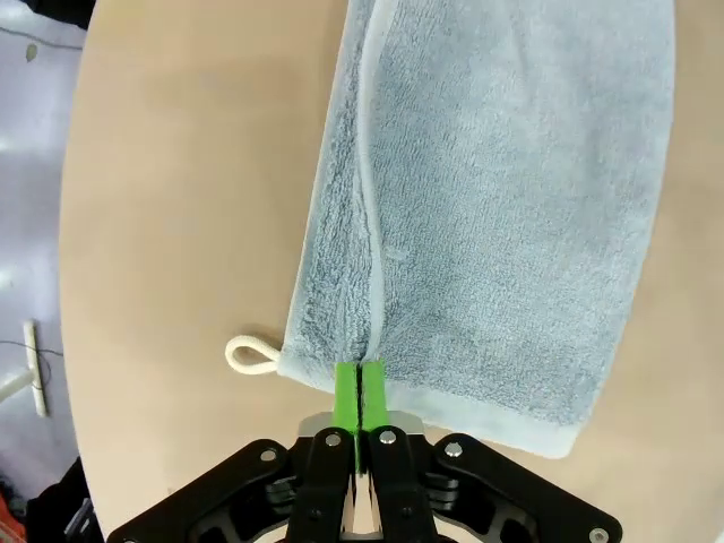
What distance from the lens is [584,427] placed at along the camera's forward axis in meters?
0.206

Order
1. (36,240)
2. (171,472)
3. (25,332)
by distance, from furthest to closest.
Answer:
(25,332) > (36,240) > (171,472)

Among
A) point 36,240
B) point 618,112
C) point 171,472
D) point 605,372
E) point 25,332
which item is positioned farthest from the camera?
point 25,332

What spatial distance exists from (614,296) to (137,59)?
0.290 metres

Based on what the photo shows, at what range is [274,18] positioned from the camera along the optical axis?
17.1 cm

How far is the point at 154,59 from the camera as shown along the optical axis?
7.19 inches

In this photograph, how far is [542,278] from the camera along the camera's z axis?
0.618 feet

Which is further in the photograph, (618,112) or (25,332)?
(25,332)

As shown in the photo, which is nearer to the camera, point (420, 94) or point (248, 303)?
point (420, 94)

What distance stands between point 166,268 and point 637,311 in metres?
0.260

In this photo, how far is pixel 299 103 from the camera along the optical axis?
0.182 m

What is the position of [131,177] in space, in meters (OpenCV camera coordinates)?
(-0.129, -0.057, 0.201)

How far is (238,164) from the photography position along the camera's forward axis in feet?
0.632

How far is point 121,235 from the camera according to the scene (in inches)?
8.31

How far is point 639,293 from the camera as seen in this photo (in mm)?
183

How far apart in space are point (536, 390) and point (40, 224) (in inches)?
66.36

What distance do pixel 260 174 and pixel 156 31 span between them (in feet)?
0.356

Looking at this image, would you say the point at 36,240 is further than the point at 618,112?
Yes

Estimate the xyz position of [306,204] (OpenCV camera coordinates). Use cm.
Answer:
(-2.6, -3.6, 19.4)

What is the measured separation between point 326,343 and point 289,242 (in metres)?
0.055

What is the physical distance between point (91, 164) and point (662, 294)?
33.6cm

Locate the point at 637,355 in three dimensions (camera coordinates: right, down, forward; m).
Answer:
(0.155, 0.043, 0.192)

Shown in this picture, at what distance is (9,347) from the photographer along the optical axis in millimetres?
1419
